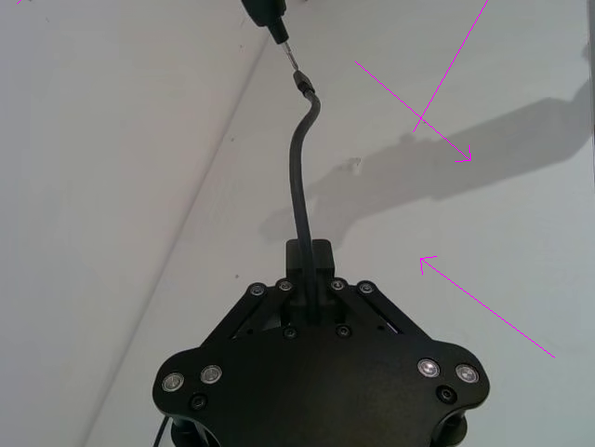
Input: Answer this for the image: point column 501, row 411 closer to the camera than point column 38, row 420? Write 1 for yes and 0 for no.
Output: 1
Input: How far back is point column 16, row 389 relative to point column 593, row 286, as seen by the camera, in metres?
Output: 0.140 m
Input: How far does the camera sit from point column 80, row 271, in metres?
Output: 0.487 m
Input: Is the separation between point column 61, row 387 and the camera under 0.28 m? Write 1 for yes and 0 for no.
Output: 0
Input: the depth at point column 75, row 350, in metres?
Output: 0.463 m
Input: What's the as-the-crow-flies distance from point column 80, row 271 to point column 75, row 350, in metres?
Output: 0.101 m
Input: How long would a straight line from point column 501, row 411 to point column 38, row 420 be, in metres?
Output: 0.482 m
